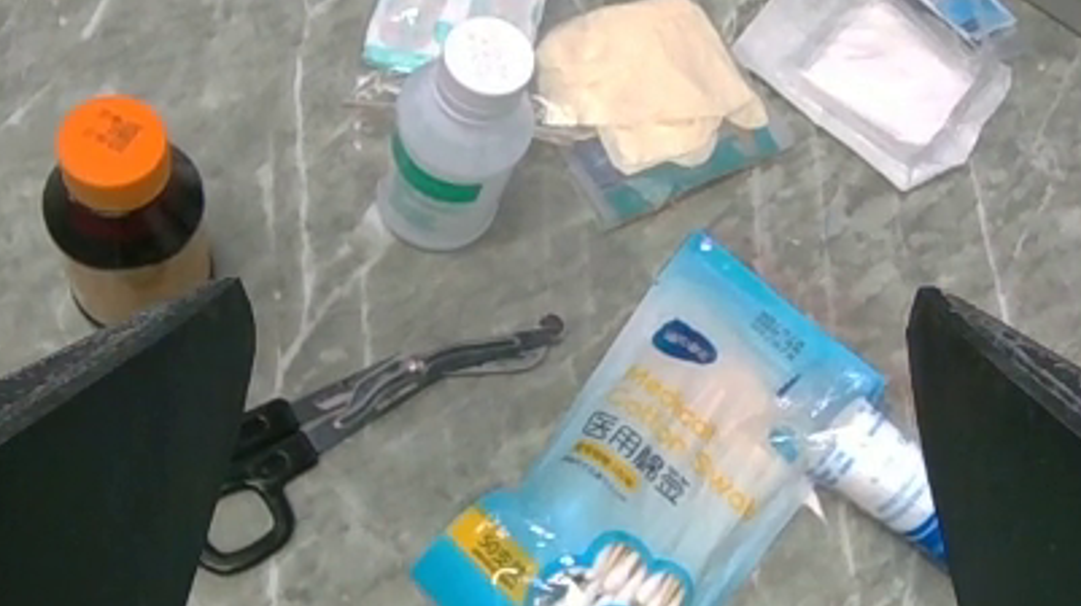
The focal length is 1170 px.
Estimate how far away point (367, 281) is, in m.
0.42
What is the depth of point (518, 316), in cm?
42.7
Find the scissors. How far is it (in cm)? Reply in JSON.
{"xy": [287, 432], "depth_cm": 38.2}
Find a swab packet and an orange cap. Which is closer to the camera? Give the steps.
Swab packet: pixel (580, 572), depth ≈ 37.0 cm
Orange cap: pixel (114, 149), depth ≈ 31.2 cm
Comparison: 31.2 < 37.0
Closer to the camera: orange cap
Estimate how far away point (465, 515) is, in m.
0.38
